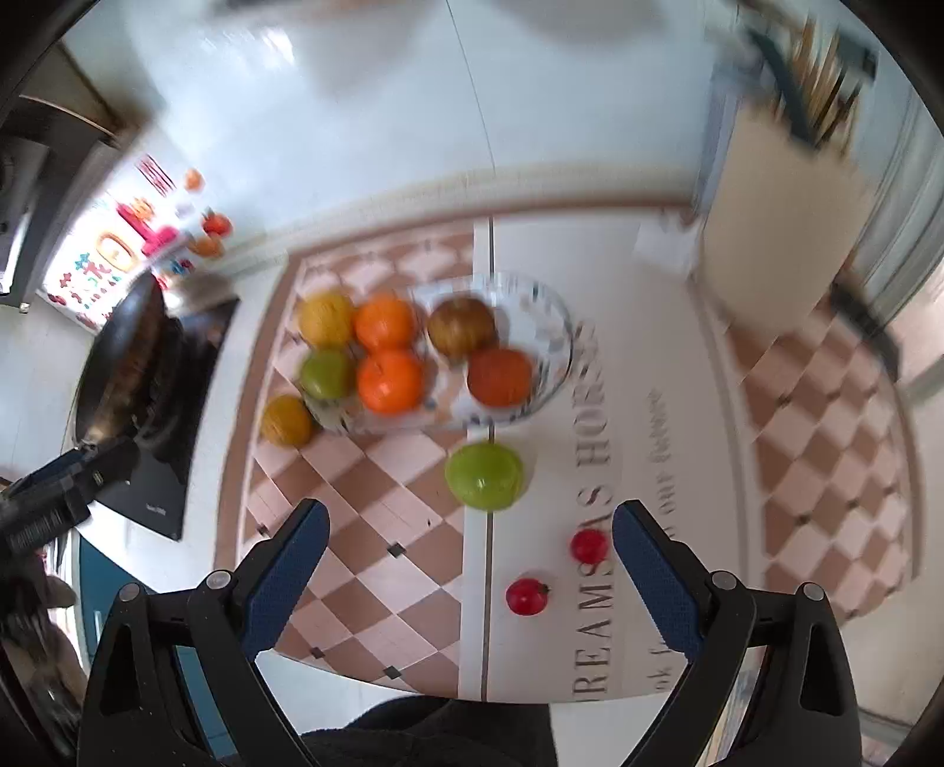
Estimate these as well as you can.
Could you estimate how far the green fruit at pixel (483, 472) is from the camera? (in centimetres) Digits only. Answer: 26.7
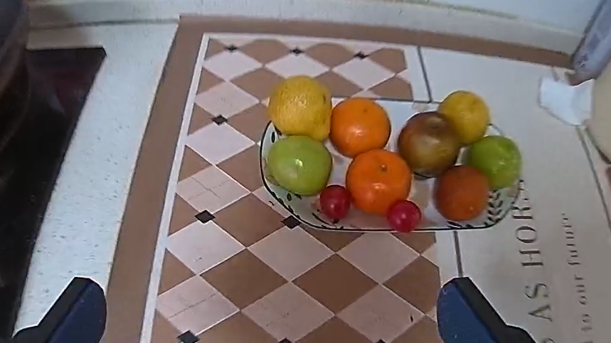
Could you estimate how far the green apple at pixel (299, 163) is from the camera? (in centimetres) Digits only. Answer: 39.2
